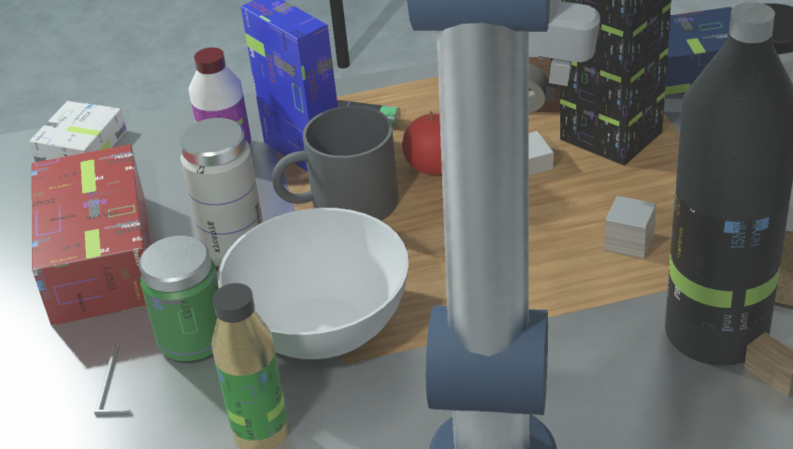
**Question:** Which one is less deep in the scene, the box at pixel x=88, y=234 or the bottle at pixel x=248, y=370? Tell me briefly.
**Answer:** The bottle is nearer.

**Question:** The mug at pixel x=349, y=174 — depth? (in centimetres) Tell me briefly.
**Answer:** Maybe 121.2 centimeters.

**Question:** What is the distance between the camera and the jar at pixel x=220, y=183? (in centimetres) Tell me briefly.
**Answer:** Roughly 115.0 centimeters.

